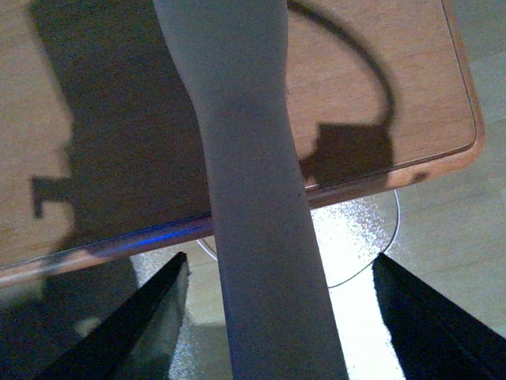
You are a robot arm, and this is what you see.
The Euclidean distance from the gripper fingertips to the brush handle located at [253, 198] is 2.8 cm.
